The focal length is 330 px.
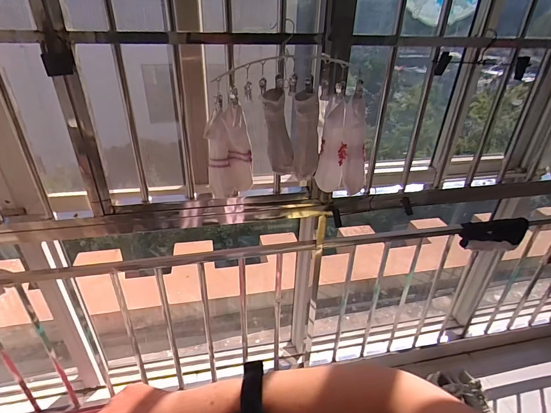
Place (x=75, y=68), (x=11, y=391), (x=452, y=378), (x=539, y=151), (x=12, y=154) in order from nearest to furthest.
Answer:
(x=75, y=68), (x=12, y=154), (x=539, y=151), (x=11, y=391), (x=452, y=378)

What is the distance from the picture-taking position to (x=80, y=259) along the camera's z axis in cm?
212.2

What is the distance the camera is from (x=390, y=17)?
0.806m

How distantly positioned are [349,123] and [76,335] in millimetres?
1272

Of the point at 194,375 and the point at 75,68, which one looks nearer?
the point at 75,68

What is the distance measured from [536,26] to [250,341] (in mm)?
1762

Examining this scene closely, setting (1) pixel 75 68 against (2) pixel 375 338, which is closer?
(1) pixel 75 68

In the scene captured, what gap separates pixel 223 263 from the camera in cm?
242.5

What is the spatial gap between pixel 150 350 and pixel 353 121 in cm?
156.0

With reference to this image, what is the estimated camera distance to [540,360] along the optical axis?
5.468 feet

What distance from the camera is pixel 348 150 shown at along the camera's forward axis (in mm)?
801

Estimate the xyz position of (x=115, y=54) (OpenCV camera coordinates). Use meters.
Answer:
(-0.351, -0.333, 0.722)

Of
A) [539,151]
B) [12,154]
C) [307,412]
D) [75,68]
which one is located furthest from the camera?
[539,151]

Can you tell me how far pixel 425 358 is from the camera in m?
1.528

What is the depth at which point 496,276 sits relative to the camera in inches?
73.90

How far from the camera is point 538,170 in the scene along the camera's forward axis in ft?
3.799

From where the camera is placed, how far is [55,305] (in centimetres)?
123.5

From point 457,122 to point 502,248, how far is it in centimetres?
60.6

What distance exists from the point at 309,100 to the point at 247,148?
199mm

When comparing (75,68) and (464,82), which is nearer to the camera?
(75,68)

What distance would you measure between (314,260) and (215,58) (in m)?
0.711

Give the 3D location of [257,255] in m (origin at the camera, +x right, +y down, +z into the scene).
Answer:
(-0.112, 0.300, 2.004)

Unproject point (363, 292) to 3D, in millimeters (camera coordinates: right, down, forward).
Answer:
(504, 494, 1901)
